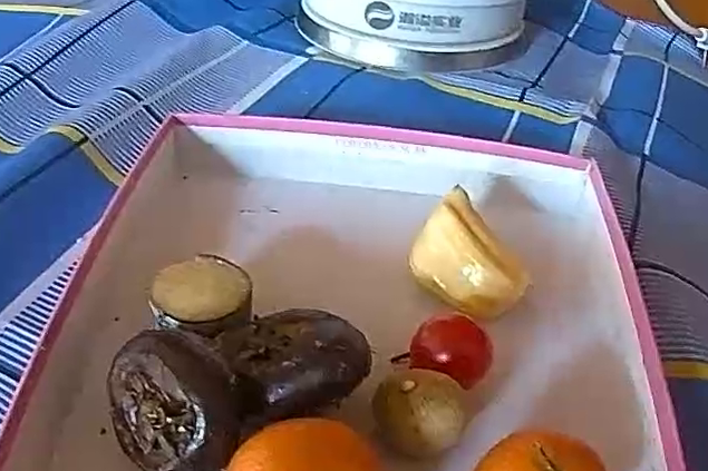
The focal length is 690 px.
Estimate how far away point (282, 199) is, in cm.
28.9
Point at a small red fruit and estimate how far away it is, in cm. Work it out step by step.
Pixel: (451, 345)
Edges: (416, 333), (491, 361)
Size in the image = sqrt((491 - 416)^2 + (361 - 333)^2) = 80 px
True size: about 2.6 cm
Depth = focal length * true size / size in the image = 690 * 2.6 / 80 = 22.4 cm
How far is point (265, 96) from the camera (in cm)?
35.6
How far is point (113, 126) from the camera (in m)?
0.305
